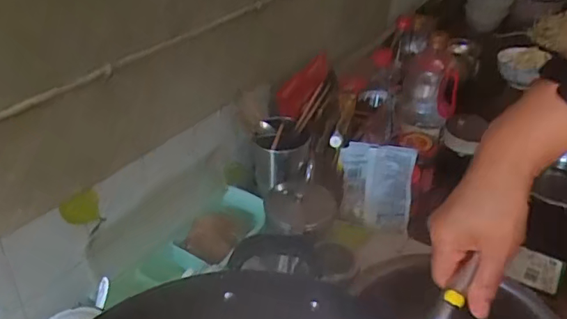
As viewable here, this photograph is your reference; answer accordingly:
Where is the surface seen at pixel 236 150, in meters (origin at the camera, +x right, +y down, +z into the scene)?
(-0.073, -0.014, 0.803)

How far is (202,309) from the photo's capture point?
527 millimetres

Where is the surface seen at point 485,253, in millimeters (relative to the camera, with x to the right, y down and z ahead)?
(166, 77, 423)

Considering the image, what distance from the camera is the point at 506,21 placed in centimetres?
182.3

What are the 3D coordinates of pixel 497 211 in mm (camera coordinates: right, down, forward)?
(172, 42, 413)

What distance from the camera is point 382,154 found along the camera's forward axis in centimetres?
84.3

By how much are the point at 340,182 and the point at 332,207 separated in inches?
4.25

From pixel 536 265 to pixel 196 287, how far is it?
0.613m

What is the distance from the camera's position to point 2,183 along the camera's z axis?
50.5 centimetres

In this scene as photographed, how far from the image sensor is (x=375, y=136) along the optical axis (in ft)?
3.206

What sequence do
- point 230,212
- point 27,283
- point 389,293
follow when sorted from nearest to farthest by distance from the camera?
1. point 27,283
2. point 389,293
3. point 230,212

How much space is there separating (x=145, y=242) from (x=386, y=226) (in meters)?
0.388

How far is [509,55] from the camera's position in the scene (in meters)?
1.437

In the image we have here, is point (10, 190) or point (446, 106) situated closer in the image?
point (10, 190)

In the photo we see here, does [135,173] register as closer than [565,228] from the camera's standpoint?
Yes

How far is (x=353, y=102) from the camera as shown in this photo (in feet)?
3.079

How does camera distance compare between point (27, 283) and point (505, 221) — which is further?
point (27, 283)

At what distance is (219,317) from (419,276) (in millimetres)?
301

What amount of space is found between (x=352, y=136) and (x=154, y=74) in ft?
1.424

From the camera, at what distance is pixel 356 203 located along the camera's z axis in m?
0.838

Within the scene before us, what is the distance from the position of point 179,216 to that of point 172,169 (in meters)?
0.085

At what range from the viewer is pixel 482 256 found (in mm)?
424

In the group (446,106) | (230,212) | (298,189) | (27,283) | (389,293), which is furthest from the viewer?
(446,106)
